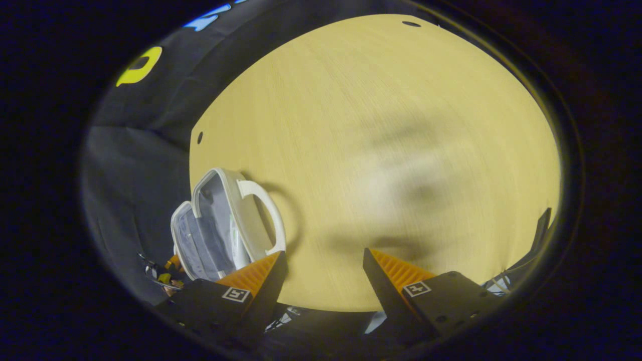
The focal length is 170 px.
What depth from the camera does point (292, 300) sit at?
249 mm

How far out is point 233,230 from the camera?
1.004 ft

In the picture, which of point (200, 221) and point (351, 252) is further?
point (200, 221)

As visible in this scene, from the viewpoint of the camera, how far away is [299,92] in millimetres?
242

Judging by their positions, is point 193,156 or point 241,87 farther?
point 193,156

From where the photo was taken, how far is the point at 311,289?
0.23 metres

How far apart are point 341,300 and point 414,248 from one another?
0.16 meters

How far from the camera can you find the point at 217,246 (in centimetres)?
33.7

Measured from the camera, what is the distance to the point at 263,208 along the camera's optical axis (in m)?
0.28

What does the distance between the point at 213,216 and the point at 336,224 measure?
0.36m

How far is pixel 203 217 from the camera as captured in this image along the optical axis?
0.34m

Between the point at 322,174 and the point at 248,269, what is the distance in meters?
0.17

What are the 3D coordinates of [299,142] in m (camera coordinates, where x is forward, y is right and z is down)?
(0.241, -0.035, -0.077)

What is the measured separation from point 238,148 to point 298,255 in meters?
0.28

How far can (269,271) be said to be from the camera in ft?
0.34

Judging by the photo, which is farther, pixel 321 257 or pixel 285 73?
pixel 285 73

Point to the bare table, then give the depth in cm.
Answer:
(376, 125), 19.0 cm

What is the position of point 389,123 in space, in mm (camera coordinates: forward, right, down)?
(182, 90, -92)
